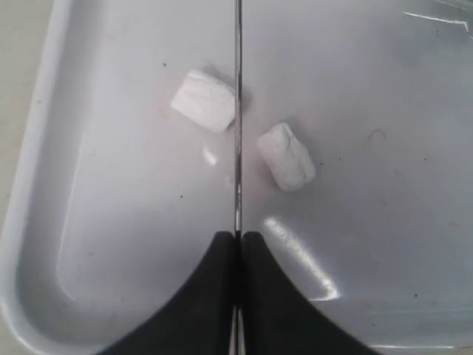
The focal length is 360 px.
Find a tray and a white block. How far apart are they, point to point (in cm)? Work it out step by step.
Tray: at (122, 196), depth ≈ 14.1 cm
White block: at (284, 154), depth ≈ 16.6 cm
Difference across the image ≈ 6.8 cm
Depth difference = 16.6 − 14.1 = 2.5 cm
Distance = √(difference across the image² + depth difference²) = √(6.8² + 2.5²) = 7.2 cm
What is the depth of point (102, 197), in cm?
13.9
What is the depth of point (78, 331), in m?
0.12
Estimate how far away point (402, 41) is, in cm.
20.7
